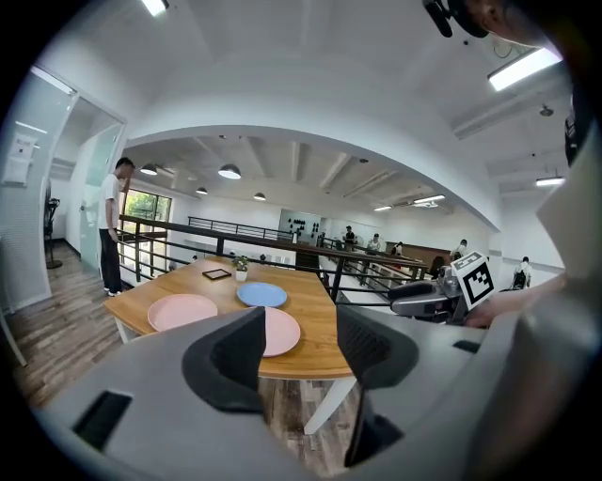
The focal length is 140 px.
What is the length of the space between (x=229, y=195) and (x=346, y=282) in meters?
6.095

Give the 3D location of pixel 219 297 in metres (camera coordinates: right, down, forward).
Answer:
(-0.387, 0.277, 0.586)

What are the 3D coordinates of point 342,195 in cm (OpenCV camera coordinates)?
(193.4, -203.1, 633.7)

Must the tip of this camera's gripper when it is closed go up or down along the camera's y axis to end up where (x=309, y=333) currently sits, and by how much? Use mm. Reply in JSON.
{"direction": "down", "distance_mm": 305}

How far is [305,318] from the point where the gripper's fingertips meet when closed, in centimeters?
55.6

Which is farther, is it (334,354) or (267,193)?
(267,193)

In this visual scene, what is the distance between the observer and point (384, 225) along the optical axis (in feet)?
21.286

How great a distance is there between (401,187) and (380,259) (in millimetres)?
4591

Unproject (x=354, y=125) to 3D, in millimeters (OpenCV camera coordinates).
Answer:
(590, -1282, 1283)

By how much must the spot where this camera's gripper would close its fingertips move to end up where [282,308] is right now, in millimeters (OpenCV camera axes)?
(-97, 276, 512)

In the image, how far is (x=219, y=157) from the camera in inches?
164.17

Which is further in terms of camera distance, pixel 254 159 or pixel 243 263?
pixel 254 159

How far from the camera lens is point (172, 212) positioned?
192.89 inches

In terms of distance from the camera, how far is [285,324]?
1.599 feet

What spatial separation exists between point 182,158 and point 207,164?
992mm

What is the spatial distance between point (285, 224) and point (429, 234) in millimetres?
6237

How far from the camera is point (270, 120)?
3.962ft

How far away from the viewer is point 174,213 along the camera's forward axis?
504.2 cm

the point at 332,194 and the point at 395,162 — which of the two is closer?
the point at 395,162

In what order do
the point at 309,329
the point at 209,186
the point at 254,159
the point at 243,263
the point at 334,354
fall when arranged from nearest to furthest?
1. the point at 334,354
2. the point at 309,329
3. the point at 243,263
4. the point at 254,159
5. the point at 209,186

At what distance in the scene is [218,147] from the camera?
12.065 ft

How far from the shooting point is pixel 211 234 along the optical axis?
1286 mm

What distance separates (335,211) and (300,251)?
548.7 centimetres

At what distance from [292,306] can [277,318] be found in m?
0.142

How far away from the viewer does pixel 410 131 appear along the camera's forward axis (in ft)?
4.448

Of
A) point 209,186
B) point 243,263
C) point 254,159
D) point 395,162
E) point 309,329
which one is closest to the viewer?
point 309,329

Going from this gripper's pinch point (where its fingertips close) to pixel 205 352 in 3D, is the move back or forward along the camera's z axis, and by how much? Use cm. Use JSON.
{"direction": "back", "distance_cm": 7.1}
